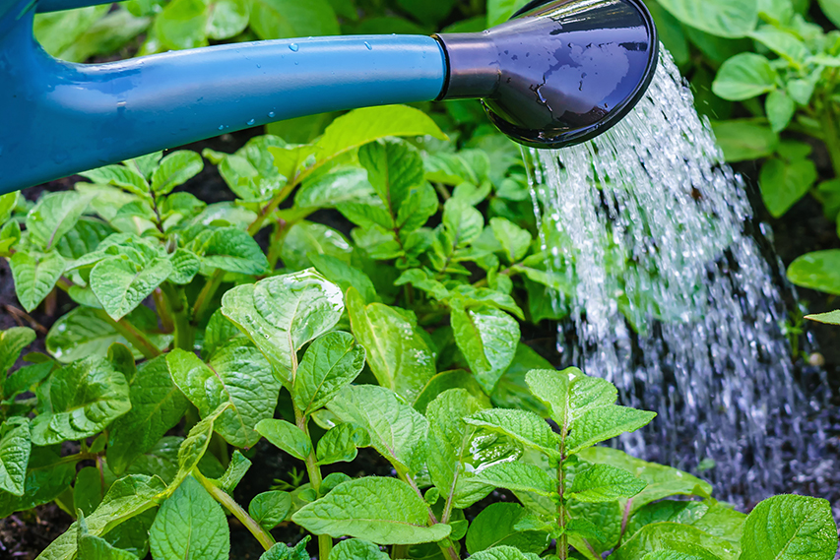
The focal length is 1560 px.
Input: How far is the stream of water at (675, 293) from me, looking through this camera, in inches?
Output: 41.3 inches
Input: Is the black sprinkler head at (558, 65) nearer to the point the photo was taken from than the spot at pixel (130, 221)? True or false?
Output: True
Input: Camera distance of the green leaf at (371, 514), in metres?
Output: 0.775 metres
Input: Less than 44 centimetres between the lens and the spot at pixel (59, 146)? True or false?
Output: False
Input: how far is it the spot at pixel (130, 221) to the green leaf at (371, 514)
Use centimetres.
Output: 27.1 centimetres
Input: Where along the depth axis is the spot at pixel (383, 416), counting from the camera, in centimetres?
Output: 81.8 centimetres
